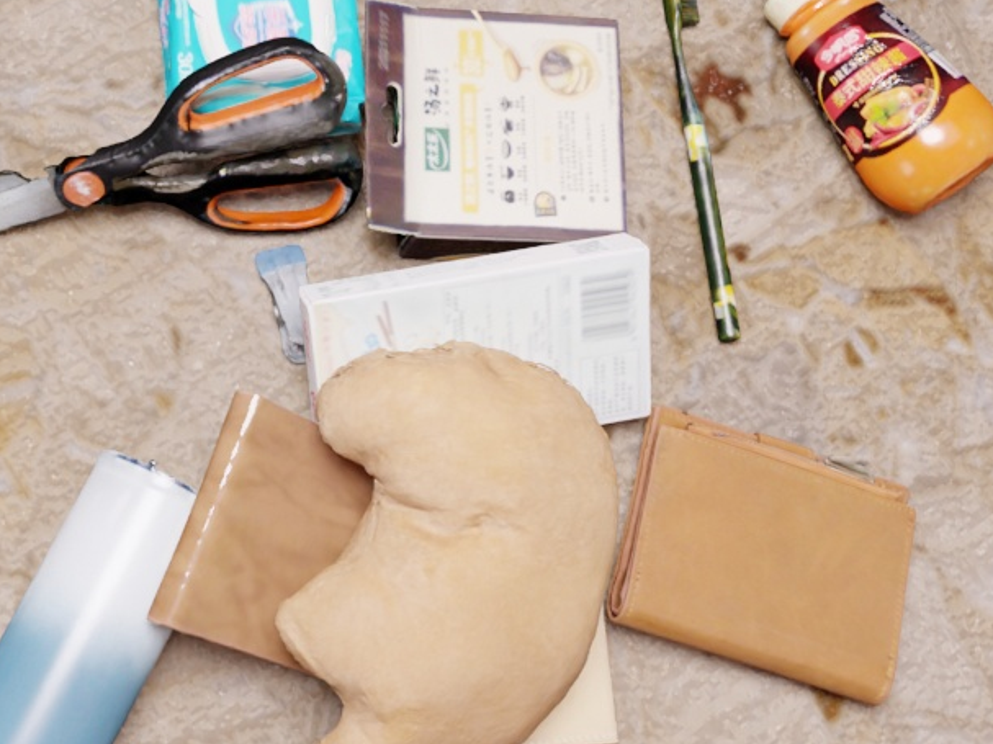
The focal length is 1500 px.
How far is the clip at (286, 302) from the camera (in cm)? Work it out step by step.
Edge pixels: (272, 247), (304, 362)
True size ≈ 5.5 cm
Size in pixels = √((304 − 272)² + (362 − 247)²) = 119 px
Distance = focal length × true size ÷ size in pixels = 1500 × 5.5 ÷ 119 = 69.3 cm
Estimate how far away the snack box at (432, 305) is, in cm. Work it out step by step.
Edge pixels: (306, 349), (651, 327)
True size ≈ 15.5 cm
Size in pixels = √((651 − 306)² + (349 − 327)²) = 346 px
Distance = focal length × true size ÷ size in pixels = 1500 × 15.5 ÷ 346 = 67.2 cm
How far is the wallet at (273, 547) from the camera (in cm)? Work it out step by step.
Edge pixels: (309, 419), (221, 646)
True size ≈ 10.3 cm
Size in pixels = √((309 − 221)² + (646 − 419)²) = 243 px
Distance = focal length × true size ÷ size in pixels = 1500 × 10.3 ÷ 243 = 63.6 cm
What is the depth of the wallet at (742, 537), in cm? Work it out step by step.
Edge pixels: (627, 514), (905, 594)
True size ≈ 13.2 cm
Size in pixels = √((905 − 627)² + (594 − 514)²) = 289 px
Distance = focal length × true size ÷ size in pixels = 1500 × 13.2 ÷ 289 = 68.5 cm
